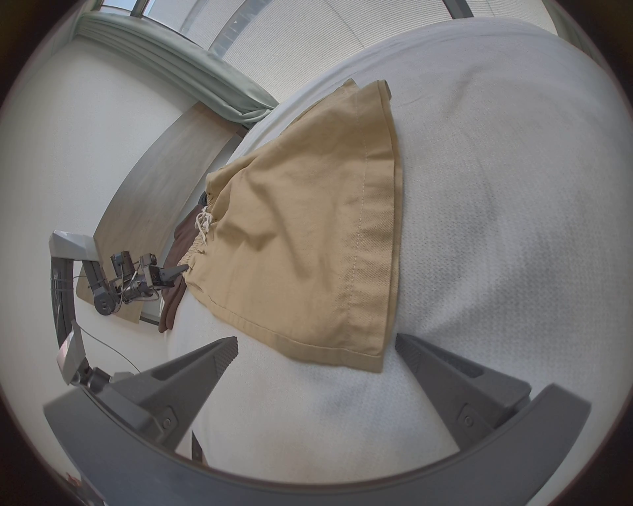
(1) quick q: the spot at pixel (280, 181) under 30cm from the cam? True or false?
Solution: true
(2) In this image, is the spot at pixel (259, 257) over 30cm away from the camera? True or false?
Solution: false
(3) Guess how far the spot at pixel (243, 232) is from the lens. I need it in centimeters. Round it.
Solution: 20cm.
(4) I'd like the distance from the camera to the spot at pixel (396, 237). I need it in centimeters. Round it.
Solution: Maybe 9cm.
(5) Is distance camera to the spot at pixel (259, 325) smaller than 6cm? True or false?
Solution: false
(6) camera distance: the spot at pixel (385, 361) less than the spot at pixel (192, 135)? True or false?
Solution: true
